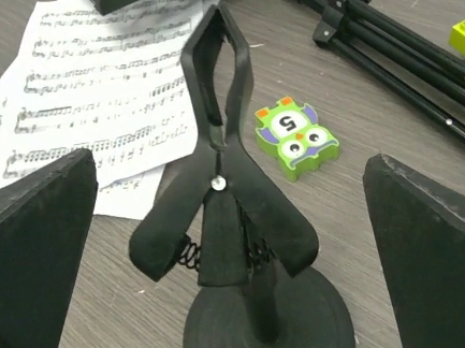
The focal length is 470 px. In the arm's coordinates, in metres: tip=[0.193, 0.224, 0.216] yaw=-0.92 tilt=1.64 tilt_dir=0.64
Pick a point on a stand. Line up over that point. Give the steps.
Stand: at (267, 310)
Where the gripper would land: (228, 164)
Offset right in the picture: about 0.001 m
Offset up in the picture: about 0.005 m (as if seen from straight overhead; perspective puts the point's pixel below the landing spot)
Picture right, in the arm's axes = (cos(yaw), sin(yaw)) = (cos(-0.92), sin(-0.92)) = (0.606, -0.796)
Picture up, in the arm's axes = (-sin(yaw), cos(yaw)) = (0.796, 0.606)
Move = offset right * picture right + offset up * picture up = 0.001 * (0.606, -0.796) + 0.005 * (0.796, 0.606) = (0.005, 0.002) m
New position = tip + move = (0.193, 0.224) + (0.005, 0.002) = (0.198, 0.226) m
Length of the move = sqrt(0.005^2 + 0.002^2) = 0.005 m
Already lined up (within 0.02 m)? 0.005 < 0.02, so yes
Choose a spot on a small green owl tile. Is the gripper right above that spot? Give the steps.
Small green owl tile: at (292, 136)
Where the gripper would land: (228, 164)
Offset right in the picture: about 0.027 m
Offset up in the picture: about 0.159 m
Picture right, in the arm's axes = (cos(yaw), sin(yaw)) = (cos(-0.92), sin(-0.92)) = (0.606, -0.796)
Picture up, in the arm's axes = (-sin(yaw), cos(yaw)) = (0.796, 0.606)
Move = offset right * picture right + offset up * picture up = 0.027 * (0.606, -0.796) + 0.159 * (0.796, 0.606) = (0.143, 0.075) m
New position = tip + move = (0.193, 0.224) + (0.143, 0.075) = (0.336, 0.299) m
Length of the move = sqrt(0.143^2 + 0.075^2) = 0.161 m
Lined up (within 0.02 m)? 0.161 >= 0.02, so no
